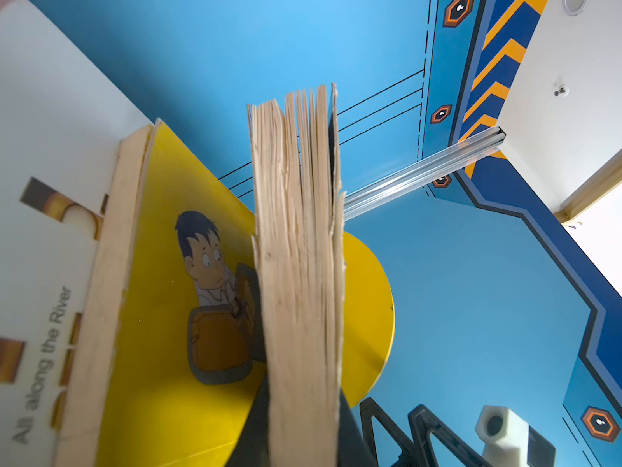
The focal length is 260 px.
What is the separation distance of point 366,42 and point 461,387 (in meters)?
0.600

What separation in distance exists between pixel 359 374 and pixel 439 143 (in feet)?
1.897

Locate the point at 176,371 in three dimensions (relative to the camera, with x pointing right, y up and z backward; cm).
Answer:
(-5.2, -5.0, -9.9)

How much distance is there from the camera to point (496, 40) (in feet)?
1.468

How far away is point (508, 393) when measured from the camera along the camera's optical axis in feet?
1.657

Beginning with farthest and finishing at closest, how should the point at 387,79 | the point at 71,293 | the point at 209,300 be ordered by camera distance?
1. the point at 387,79
2. the point at 209,300
3. the point at 71,293

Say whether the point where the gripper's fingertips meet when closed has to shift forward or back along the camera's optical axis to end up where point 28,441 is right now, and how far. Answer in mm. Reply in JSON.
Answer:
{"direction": "back", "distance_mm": 29}

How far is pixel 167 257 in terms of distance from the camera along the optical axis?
0.370 feet

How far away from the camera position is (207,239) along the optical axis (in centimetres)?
14.6

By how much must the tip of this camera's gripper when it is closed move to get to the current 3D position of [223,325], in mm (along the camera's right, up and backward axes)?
(-40, 5, -39)

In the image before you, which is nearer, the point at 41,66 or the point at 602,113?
the point at 41,66

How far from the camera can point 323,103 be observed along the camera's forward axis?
0.089 m

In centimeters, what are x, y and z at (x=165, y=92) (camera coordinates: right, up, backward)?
(-20.3, 18.4, -35.1)

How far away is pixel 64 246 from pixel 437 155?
2.387 ft

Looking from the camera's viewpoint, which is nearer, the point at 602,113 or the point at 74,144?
the point at 74,144

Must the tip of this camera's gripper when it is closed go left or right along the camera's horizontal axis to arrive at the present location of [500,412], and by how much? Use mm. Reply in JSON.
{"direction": "right", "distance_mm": 179}

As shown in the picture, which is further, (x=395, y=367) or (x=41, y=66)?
(x=395, y=367)

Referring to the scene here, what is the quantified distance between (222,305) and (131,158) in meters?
0.081

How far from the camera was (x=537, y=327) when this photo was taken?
52.6 centimetres

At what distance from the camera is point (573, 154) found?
69.71 inches

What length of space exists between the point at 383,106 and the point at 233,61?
280mm

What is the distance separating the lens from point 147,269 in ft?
0.331

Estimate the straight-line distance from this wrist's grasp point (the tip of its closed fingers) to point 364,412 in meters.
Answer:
0.229

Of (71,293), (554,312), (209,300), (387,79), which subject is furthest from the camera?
(554,312)

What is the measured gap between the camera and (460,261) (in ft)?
1.982

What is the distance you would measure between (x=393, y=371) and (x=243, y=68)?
0.597 meters

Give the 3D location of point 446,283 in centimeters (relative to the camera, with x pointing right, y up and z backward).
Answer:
(30.0, -10.4, -59.7)
